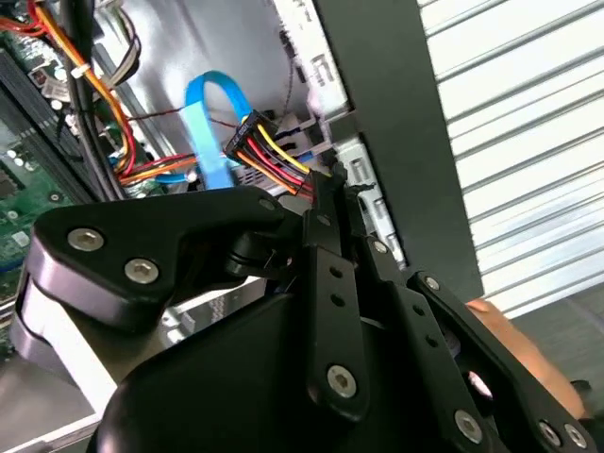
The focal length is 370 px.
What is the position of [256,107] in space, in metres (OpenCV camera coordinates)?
(-0.038, -0.099, 0.314)

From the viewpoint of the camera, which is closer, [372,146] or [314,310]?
[314,310]

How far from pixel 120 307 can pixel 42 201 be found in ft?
1.021

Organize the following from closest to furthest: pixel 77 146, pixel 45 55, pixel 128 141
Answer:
pixel 128 141, pixel 45 55, pixel 77 146

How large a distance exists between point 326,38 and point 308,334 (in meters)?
0.116

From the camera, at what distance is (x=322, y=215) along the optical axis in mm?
123

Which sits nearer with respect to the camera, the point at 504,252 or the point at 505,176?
the point at 505,176

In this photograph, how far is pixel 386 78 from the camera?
14.8 cm

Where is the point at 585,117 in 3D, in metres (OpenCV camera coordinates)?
(0.279, -0.105, 0.362)

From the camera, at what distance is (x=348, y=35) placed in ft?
0.458

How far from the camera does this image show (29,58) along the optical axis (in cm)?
26.1

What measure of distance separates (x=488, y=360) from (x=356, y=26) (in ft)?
0.395

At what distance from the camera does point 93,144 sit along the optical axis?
0.777ft

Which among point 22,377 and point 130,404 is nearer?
point 130,404

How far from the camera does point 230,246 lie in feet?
0.348

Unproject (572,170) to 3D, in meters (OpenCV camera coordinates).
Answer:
(0.287, -0.057, 0.390)

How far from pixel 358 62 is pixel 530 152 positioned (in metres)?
0.310

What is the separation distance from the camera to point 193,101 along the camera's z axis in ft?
0.428

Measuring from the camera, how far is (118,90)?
0.297 meters

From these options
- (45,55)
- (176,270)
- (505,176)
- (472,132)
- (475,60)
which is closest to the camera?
(176,270)

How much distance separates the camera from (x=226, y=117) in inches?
12.36

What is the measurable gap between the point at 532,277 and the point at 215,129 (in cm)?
41.2

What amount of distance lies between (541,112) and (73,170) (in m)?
0.422
